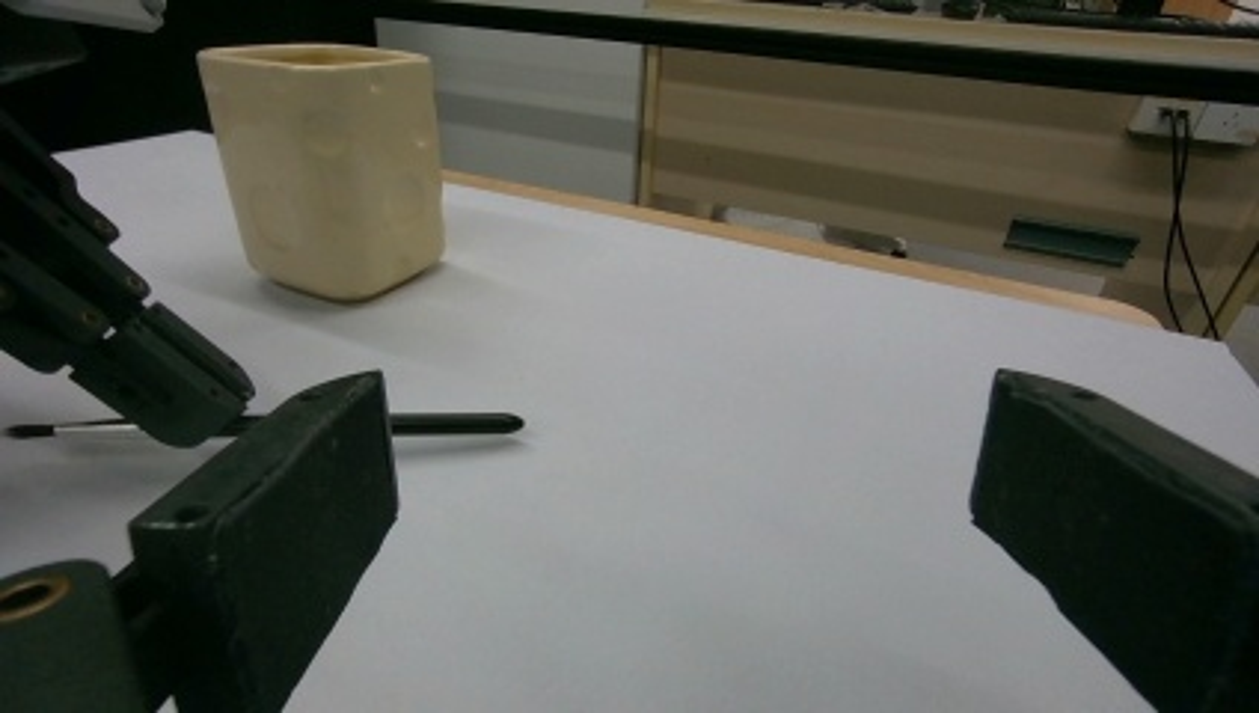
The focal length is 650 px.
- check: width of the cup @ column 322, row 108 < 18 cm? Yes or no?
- yes
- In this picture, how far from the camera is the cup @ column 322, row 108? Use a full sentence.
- From where the picture was taken, the cup @ column 322, row 108 is about 26.6 cm away.
